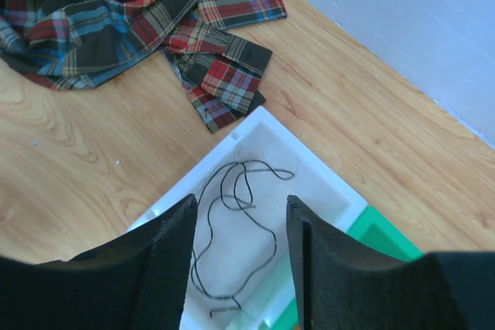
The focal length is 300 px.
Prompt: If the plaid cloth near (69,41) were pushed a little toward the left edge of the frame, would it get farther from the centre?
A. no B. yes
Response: B

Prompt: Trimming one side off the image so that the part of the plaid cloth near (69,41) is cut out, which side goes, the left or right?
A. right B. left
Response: B

